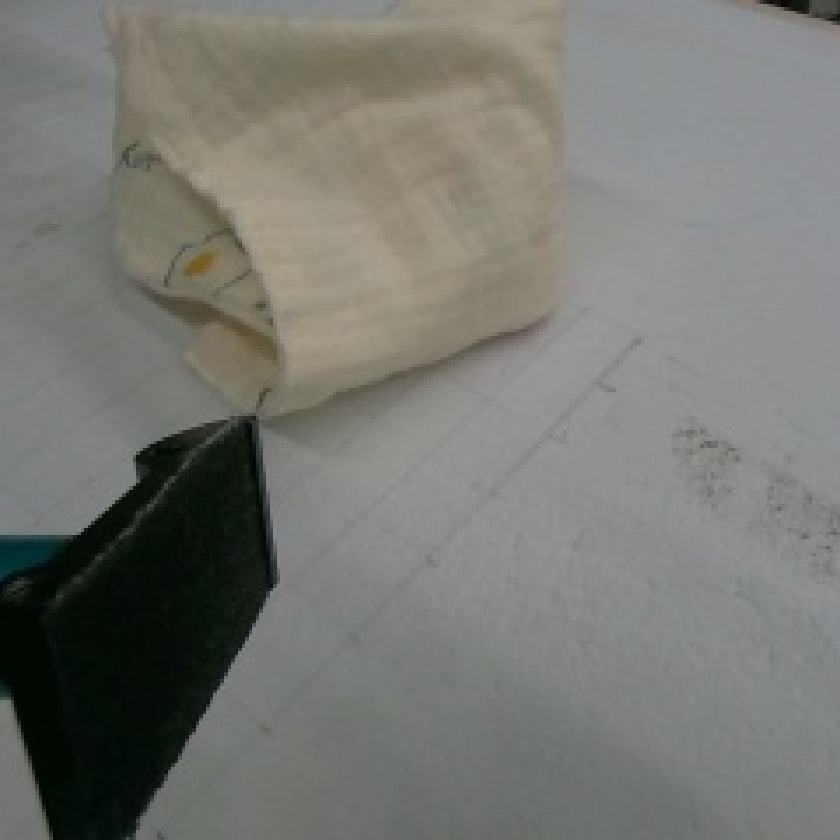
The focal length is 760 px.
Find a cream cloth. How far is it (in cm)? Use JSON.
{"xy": [337, 176], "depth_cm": 20.4}
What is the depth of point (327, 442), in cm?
19.7
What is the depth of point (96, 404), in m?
0.203
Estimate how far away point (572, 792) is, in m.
0.143
